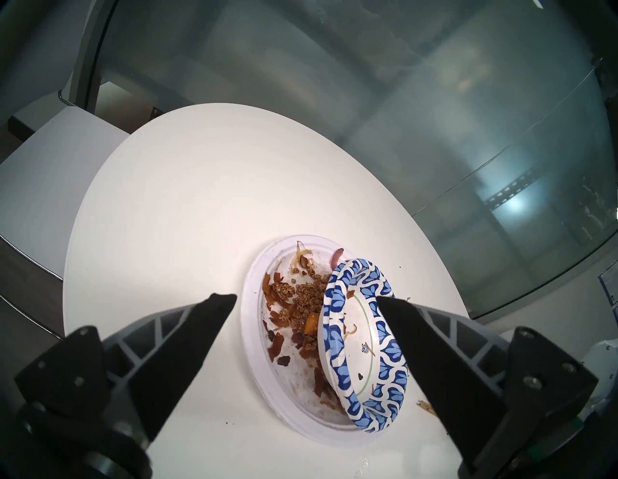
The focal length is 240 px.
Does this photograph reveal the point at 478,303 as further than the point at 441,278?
Yes

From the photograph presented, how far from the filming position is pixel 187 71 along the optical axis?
0.689 m

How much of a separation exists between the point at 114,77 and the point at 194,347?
1.093m

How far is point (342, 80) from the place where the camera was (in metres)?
0.706

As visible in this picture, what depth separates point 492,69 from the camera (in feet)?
1.948

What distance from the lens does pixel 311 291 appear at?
0.294m

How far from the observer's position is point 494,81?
618 mm

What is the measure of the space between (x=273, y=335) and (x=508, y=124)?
1019mm

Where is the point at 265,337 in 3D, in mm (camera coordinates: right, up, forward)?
(-42, -100, 229)

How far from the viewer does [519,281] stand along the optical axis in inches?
52.26

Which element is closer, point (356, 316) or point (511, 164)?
point (356, 316)

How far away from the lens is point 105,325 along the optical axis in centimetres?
15.3

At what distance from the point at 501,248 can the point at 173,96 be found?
166.9cm

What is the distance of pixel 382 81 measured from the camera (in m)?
0.695

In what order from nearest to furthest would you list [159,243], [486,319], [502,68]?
[159,243], [502,68], [486,319]

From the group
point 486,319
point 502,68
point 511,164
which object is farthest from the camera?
point 486,319

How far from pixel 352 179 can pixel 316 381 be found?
1.751 ft

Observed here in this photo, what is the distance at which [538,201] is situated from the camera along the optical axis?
0.902 meters

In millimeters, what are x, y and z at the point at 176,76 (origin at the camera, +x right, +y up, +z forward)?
(-445, 549, 701)

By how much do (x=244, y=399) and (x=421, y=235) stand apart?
0.756 m

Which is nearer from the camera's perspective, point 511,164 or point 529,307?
point 511,164

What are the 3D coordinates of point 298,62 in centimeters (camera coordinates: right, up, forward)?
(-2.8, 54.5, 67.2)

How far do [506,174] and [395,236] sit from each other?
66.9 cm
